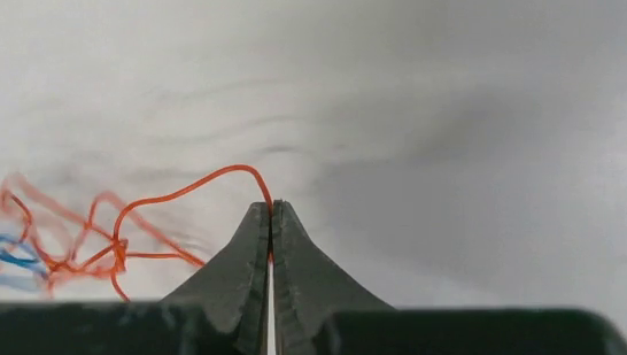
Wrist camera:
camera-to-spot at (x=36, y=260) distance (cm): 26
spatial distance the spot at (x=524, y=287) to the spot at (x=301, y=8) (cm): 12
closest between the spot at (x=45, y=167) and the spot at (x=239, y=300): spot at (x=239, y=300)
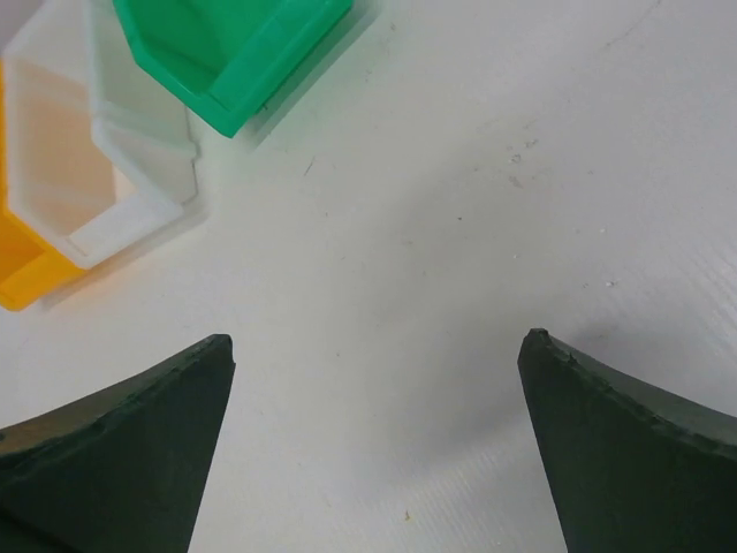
camera-to-spot at (x=296, y=161) distance (cm): 32
spatial distance the spot at (x=537, y=24) to the spot at (x=266, y=342) (cm): 24
closest between the spot at (x=21, y=107) and the spot at (x=266, y=342): spot at (x=266, y=342)
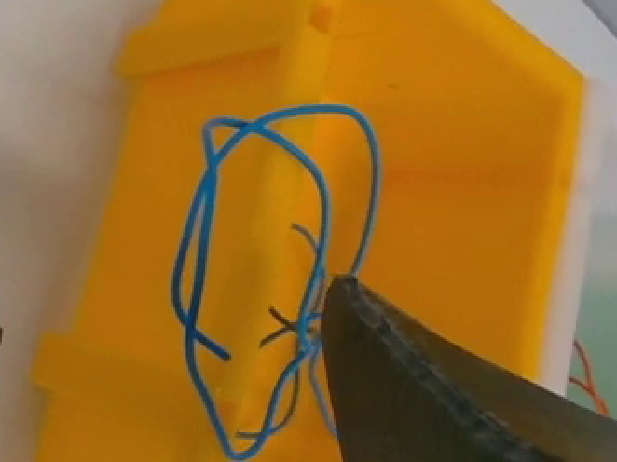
camera-to-spot at (x=403, y=81) distance (cm): 26
spatial distance the spot at (x=109, y=40) to the spot at (x=228, y=250) (cm): 9
closest between the spot at (x=364, y=366) and the spot at (x=424, y=168): spot at (x=364, y=366)
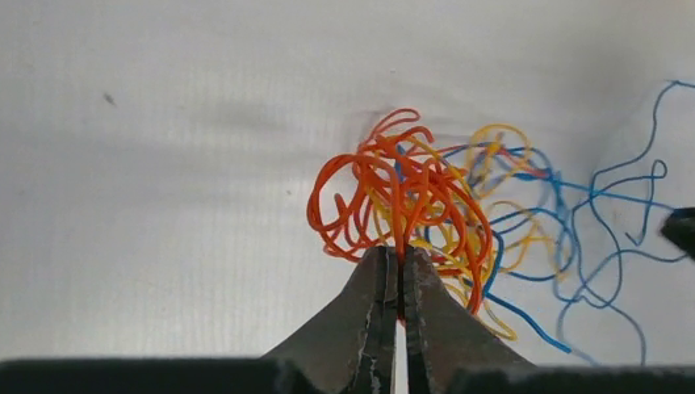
camera-to-spot at (x=358, y=47) distance (cm): 30
spatial distance the spot at (x=204, y=231) to the spot at (x=358, y=47) (cm): 12
closest between the spot at (x=418, y=297) and the spot at (x=204, y=231): spot at (x=418, y=297)
